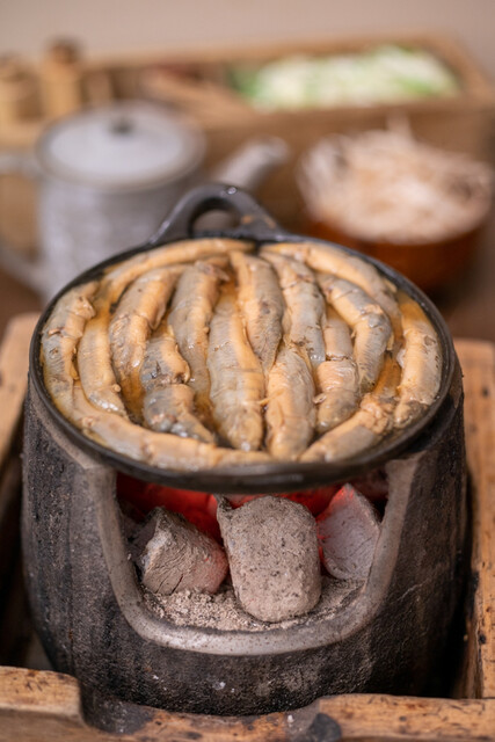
* **the wooden bowl distance to camera:** 89.4 centimetres.
* **larger camera distance the round cast iron pan or the pot lid:** The pot lid.
* **depth at pixel (104, 560):** 49.9 centimetres.
* **depth at the burning charcoal at pixel (271, 557):** 50.7 centimetres.
